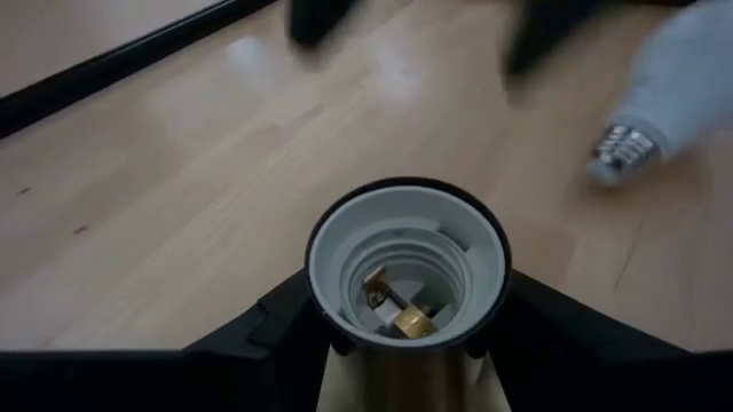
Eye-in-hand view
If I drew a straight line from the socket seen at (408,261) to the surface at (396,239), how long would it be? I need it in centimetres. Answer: 0.7
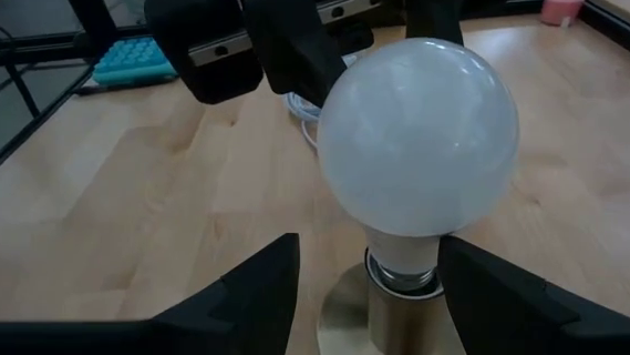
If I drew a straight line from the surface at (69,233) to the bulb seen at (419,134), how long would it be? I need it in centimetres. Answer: 31.6
